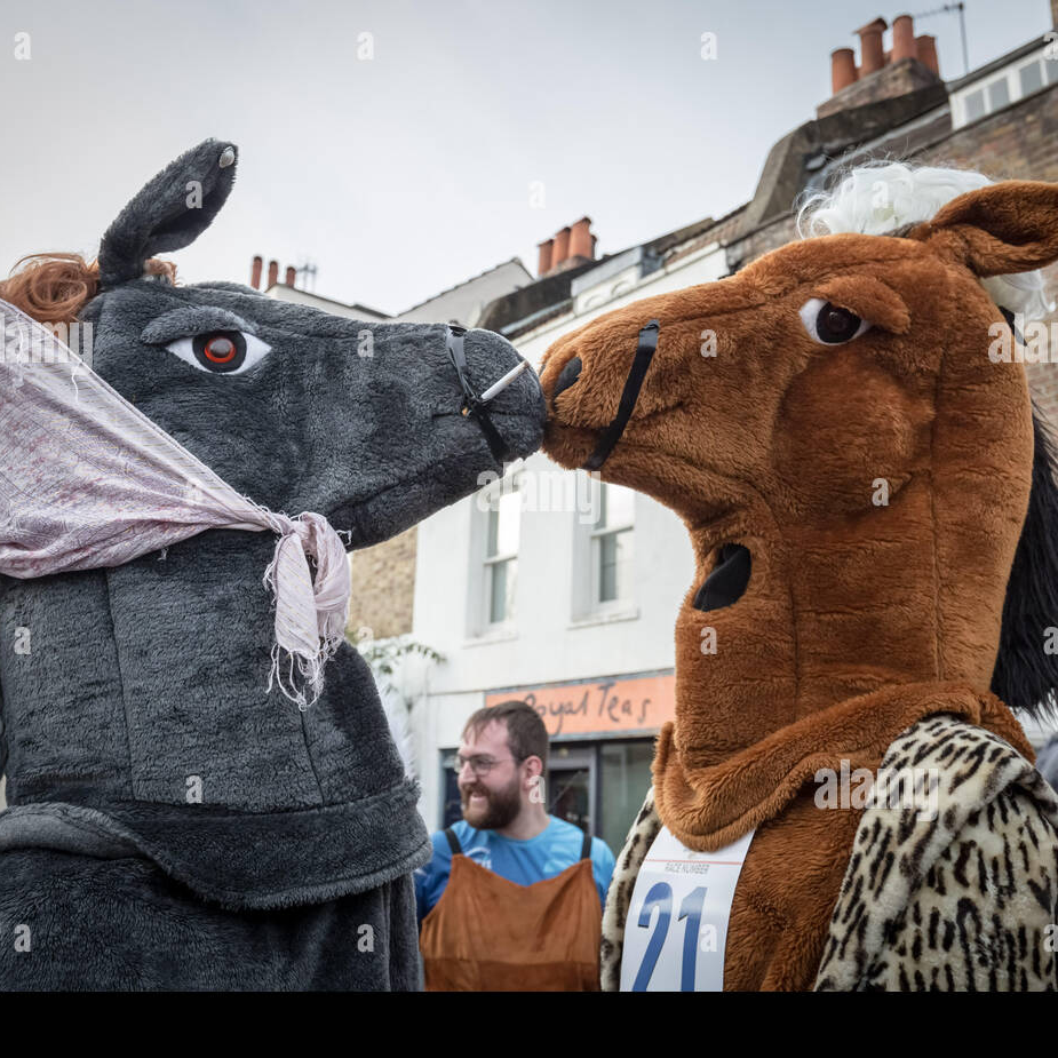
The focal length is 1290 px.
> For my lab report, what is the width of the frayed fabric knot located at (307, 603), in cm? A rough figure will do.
8 cm
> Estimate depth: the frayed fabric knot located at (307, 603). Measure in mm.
1490 mm
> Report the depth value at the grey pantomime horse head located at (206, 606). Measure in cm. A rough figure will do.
149 cm
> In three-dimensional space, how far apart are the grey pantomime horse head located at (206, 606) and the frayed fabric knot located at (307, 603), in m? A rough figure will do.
0.12 m
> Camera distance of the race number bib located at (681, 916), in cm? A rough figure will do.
168 cm
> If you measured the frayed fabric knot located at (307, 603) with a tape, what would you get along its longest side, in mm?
228 mm
